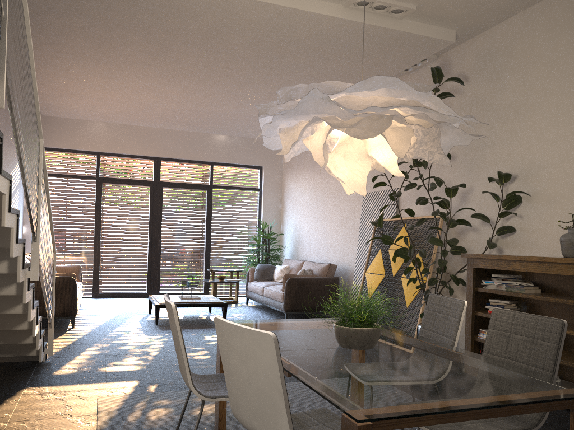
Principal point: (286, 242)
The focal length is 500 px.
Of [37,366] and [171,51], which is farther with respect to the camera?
[171,51]

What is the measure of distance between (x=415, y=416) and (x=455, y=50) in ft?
17.4

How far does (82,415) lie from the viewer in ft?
11.0

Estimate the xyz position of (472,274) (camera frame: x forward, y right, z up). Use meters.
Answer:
(4.77, 1.79, -0.31)

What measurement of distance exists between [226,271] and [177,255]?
4.23 ft

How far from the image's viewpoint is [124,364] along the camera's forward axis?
4750 millimetres

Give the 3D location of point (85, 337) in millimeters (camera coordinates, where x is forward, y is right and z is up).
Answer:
(5994, -2433, -1149)

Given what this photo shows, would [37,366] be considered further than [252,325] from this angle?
Yes

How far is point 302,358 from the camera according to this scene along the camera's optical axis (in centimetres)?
216

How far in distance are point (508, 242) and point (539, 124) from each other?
1148 millimetres

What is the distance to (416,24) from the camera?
5.12m

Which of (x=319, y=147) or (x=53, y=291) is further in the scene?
(x=53, y=291)

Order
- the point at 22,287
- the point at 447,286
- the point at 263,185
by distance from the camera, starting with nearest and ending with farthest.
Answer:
1. the point at 22,287
2. the point at 447,286
3. the point at 263,185

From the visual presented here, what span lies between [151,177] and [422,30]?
671 cm

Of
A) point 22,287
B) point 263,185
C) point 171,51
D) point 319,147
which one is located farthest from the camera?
point 263,185

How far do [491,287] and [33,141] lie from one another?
3945mm

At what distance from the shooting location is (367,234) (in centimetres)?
736

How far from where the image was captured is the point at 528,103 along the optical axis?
473 centimetres

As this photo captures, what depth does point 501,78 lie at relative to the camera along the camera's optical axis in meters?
5.06

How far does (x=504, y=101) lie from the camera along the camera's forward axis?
5.01 m

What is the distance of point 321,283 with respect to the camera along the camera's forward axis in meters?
7.78

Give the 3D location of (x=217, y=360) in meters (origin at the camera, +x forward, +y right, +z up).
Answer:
(3.08, -0.43, -0.73)

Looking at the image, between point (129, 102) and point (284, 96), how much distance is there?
675cm
